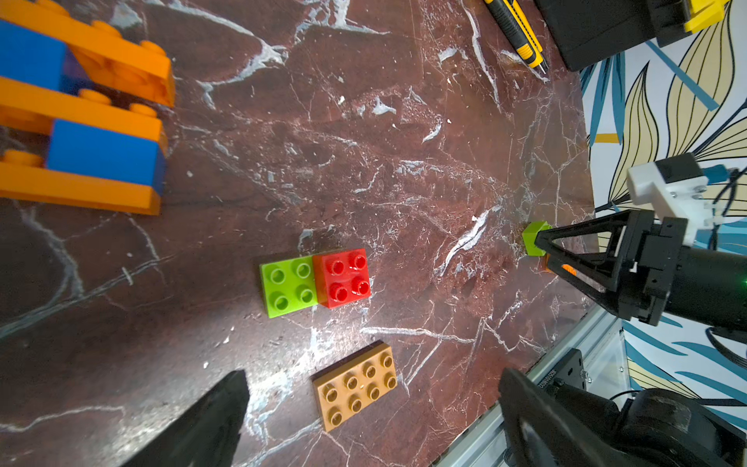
Operator: Find the true width of the red square located at 342,277. Measure in cm.
Robot: 3.6
Operator: Depth of the lime-green square located at 288,287 from the viewer in cm?
Robot: 16.7
Operator: What is the depth value of the orange-and-blue assembly located at 81,121 in cm?
Robot: 10.5
Operator: i need the depth for the red square located at 342,277
Measure in cm.
Robot: 16.9
